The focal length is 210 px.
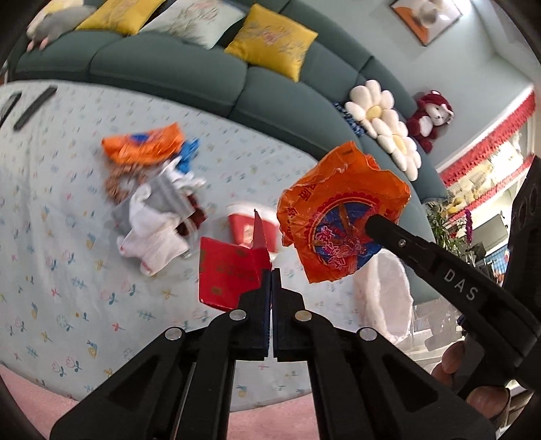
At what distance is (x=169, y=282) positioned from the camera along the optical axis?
23.2 cm

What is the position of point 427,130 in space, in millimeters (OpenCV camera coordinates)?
(1469, -838, 1412)

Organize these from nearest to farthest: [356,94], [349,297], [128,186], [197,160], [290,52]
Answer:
1. [128,186]
2. [197,160]
3. [349,297]
4. [290,52]
5. [356,94]

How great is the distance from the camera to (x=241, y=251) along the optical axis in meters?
0.154

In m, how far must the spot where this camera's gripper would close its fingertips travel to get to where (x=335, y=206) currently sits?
0.070

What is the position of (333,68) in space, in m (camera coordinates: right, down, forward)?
(0.415, -1.010, 1.079)

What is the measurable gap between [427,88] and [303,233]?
7.249 ft

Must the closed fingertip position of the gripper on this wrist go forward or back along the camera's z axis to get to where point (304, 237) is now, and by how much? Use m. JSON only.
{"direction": "forward", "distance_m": 0.035}

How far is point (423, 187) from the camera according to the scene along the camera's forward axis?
1.296m

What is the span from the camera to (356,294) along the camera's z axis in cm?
39.4

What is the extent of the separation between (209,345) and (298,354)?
33mm

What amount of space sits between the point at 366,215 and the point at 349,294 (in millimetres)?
300

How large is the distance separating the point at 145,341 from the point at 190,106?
31.75 inches

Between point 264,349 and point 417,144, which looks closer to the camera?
point 264,349

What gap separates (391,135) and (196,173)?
145.3cm

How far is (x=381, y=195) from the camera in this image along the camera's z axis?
0.134 meters

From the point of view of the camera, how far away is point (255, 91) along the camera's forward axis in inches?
29.13

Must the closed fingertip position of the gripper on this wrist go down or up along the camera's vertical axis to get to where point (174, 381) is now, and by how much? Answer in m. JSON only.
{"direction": "down", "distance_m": 0.019}

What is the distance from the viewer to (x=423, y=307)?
1.566 metres

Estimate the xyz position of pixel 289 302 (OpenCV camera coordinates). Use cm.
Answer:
(0.9, 3.9, 9.2)

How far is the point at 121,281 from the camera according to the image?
197mm

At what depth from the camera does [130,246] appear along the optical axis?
0.197m

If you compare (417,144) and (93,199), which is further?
(417,144)

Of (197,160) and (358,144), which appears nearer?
(197,160)

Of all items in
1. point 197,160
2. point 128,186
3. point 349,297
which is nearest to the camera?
point 128,186

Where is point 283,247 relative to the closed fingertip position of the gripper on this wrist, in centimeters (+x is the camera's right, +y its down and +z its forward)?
(2.1, 1.3, 22.5)

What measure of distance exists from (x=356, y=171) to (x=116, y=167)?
12.28 inches
